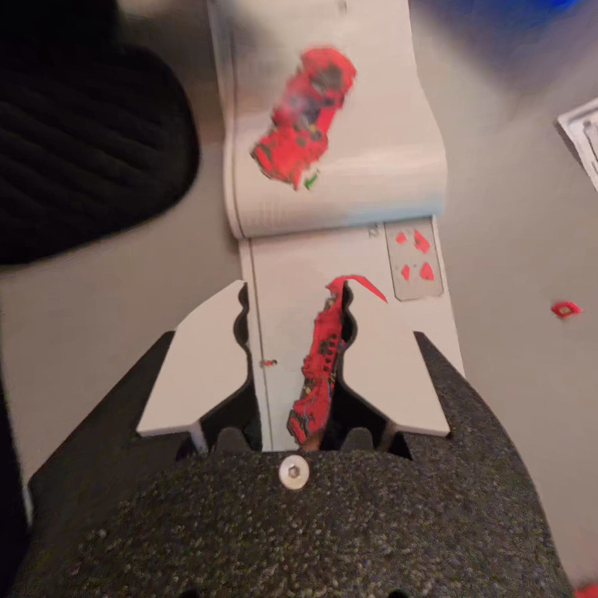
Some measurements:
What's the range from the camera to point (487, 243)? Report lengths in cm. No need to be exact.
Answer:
15 cm
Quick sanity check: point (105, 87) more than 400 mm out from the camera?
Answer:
no
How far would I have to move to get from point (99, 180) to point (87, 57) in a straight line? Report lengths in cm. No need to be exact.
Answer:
9 cm
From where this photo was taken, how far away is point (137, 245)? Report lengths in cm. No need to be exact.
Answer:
18 cm
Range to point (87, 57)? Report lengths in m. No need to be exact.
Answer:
0.17 m
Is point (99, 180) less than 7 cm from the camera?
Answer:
no
